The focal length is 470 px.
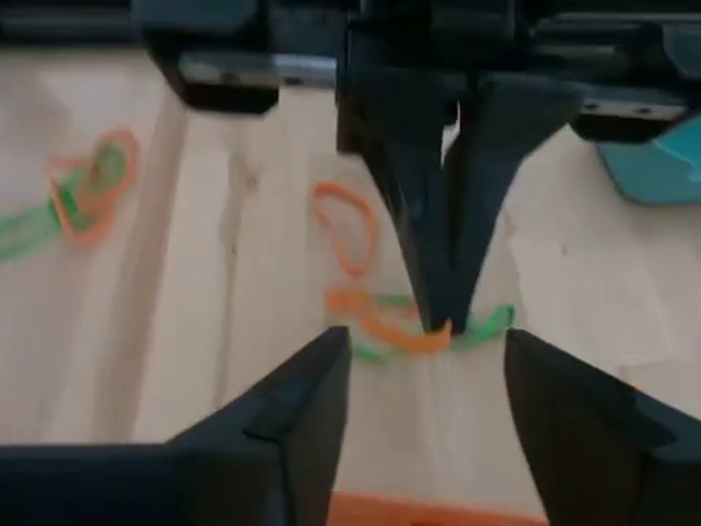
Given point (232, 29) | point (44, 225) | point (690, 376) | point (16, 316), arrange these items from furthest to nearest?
point (44, 225), point (16, 316), point (690, 376), point (232, 29)

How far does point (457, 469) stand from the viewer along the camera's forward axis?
251mm

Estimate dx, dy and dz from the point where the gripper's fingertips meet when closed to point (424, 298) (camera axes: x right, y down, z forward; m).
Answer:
(0.004, -0.008, 0.036)

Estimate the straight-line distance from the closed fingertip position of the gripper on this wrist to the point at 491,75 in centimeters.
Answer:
8.3

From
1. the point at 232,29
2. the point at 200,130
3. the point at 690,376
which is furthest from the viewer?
the point at 200,130

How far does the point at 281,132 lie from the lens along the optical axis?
38.0 cm

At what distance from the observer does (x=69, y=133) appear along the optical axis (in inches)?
14.96

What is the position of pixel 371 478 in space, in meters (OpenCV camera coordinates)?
(0.012, 0.115, 0.250)

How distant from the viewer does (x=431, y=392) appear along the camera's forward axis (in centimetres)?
27.3

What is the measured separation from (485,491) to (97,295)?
0.259 m

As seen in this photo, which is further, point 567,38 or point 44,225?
point 44,225

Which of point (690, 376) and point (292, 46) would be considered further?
point (690, 376)

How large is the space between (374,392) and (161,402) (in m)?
0.120

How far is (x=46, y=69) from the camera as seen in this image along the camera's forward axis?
41.9 centimetres

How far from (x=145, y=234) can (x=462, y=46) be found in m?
0.263

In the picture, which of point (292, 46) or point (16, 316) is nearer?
point (292, 46)

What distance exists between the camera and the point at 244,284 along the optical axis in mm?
311

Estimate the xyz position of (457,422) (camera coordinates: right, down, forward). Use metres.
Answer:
(0.061, 0.091, 0.264)

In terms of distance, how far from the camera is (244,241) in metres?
0.328

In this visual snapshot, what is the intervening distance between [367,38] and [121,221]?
0.852 feet

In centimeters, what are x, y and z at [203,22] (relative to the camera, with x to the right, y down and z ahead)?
(-3.9, -6.4, 12.9)

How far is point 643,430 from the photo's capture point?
0.060 metres

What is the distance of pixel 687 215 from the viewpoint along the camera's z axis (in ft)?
1.096

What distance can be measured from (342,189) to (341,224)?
3.1 cm

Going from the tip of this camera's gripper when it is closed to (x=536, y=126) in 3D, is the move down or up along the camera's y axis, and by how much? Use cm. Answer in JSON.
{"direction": "up", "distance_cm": 5.9}

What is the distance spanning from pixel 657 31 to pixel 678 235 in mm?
245

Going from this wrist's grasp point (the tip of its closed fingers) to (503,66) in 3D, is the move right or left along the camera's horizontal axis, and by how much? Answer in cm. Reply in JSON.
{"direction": "right", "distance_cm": 2.8}
